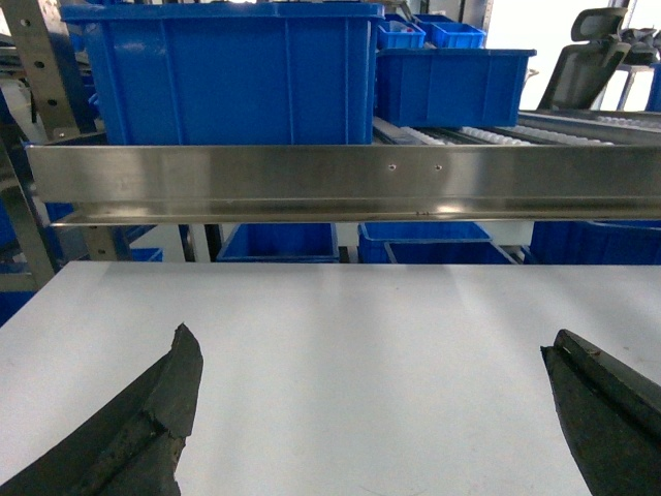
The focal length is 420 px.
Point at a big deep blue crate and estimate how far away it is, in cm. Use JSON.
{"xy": [223, 72], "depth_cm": 47.9}
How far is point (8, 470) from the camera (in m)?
0.337
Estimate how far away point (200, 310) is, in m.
0.520
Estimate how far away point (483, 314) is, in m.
0.524
